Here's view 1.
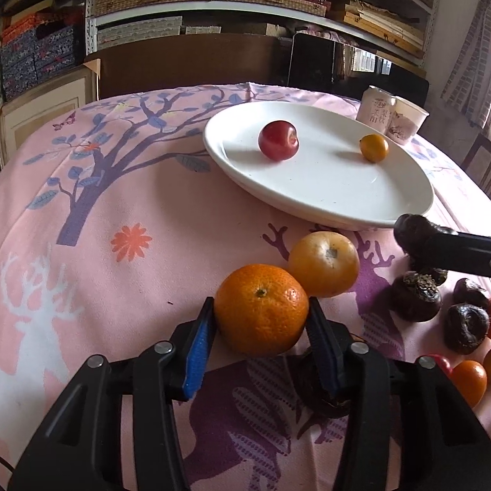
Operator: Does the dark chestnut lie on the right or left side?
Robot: right
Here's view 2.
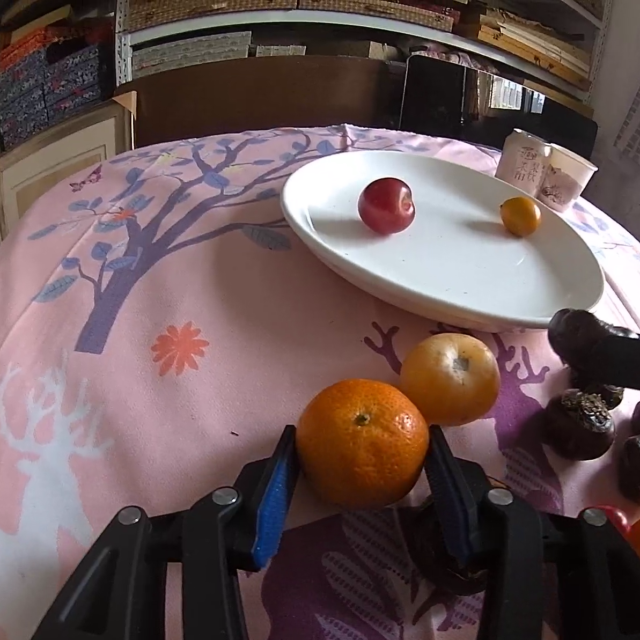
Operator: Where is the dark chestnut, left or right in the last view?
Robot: right
